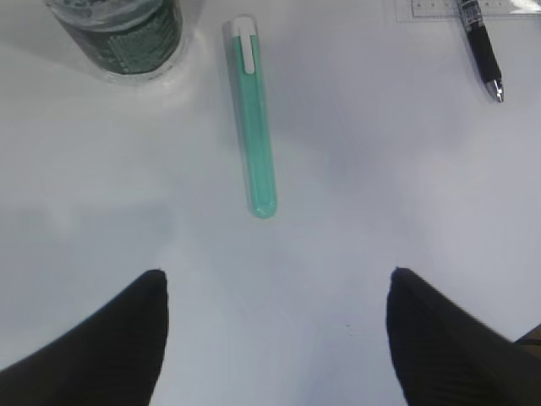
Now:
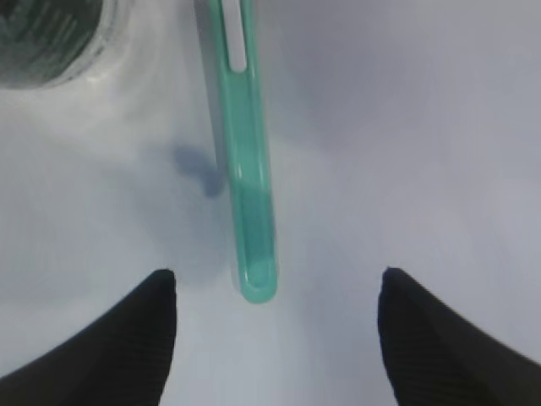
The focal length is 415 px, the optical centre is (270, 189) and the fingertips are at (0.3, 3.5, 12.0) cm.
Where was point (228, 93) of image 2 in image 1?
[244, 86]
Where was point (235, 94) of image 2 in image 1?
[247, 86]
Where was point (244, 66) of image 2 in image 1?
[253, 70]
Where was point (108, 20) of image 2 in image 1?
[179, 51]
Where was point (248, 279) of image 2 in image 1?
[257, 199]
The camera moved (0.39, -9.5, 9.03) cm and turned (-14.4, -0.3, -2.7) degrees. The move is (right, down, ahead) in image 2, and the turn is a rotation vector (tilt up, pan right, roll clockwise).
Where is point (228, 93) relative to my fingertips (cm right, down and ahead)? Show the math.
In image 1: (244, 86)
Lens distortion: small
Corrected for the turn = (244, 86) rotated by (14.4, 0.3, 2.7) degrees = (252, -36)
Disparity in y = -36 - 93 = -129 px
Pixels from centre = -36 - 189 = -225 px
Depth = (focal length * move down - pixels from centre * move ahead) / disparity = (415 * (-9.5) - (-225) * 9.03) / (-129) = (-3942.5 - (-2031.75)) / (-129) = -1910.75 / (-129) = 14.8 cm
Right of the camera = (x - centre x) * depth / focal length = (228 - 270) * 14.8 / 415 = -1.5 cm
Down from the camera = (y - centre y) * depth / focal length = (93 - 189) * 14.8 / 415 = -3.4 cm
Offset = (right, down, depth) - fingertips = (-1.5, -3.4, 14.8) - (0.3, 3.5, 12.0) = (-1.8, -6.9, 2.8) cm
Between the fingers? no
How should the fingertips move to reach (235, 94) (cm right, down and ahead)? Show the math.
In image 1: (247, 86)
Lens distortion: small
Corrected for the turn = (247, 86) rotated by (14.4, 0.3, 2.7) degrees = (255, -36)
Disparity in y = -36 - 94 = -130 px
Pixels from centre = -36 - 189 = -225 px
Depth = (focal length * move down - pixels from centre * move ahead) / disparity = (415 * (-9.5) - (-225) * 9.03) / (-130) = (-3942.5 - (-2031.75)) / (-130) = -1910.75 / (-130) = 14.7 cm
Right of the camera = (x - centre x) * depth / focal length = (235 - 270) * 14.7 / 415 = -1.2 cm
Down from the camera = (y - centre y) * depth / focal length = (94 - 189) * 14.7 / 415 = -3.4 cm
Offset = (right, down, depth) - fingertips = (-1.2, -3.4, 14.7) - (0.3, 3.5, 12.0) = (-1.5, -6.9, 2.7) cm
Between the fingers? no
